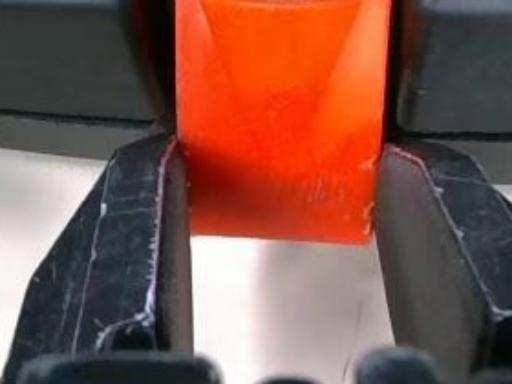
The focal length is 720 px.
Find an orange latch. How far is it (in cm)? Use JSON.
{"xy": [278, 74], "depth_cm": 9.8}
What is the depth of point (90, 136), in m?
0.120
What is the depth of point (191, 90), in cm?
10.1
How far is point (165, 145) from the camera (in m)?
0.098
